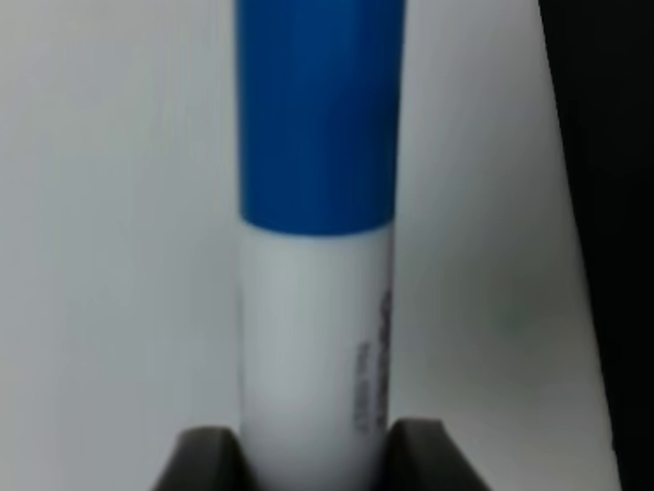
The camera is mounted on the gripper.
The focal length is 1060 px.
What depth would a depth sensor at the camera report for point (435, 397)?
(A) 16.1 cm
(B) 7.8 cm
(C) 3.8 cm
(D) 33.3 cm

(D)

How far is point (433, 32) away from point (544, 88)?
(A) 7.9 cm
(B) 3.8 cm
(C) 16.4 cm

(B)

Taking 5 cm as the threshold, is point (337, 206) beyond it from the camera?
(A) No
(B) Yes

(B)

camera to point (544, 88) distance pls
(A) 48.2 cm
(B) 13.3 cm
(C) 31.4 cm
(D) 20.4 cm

(C)

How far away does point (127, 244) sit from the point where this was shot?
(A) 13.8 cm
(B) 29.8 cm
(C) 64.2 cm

(B)

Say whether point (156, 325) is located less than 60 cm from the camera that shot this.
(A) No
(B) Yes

(B)

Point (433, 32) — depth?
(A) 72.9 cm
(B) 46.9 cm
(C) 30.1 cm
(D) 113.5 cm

(C)

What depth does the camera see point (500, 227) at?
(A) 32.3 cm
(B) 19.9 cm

(A)

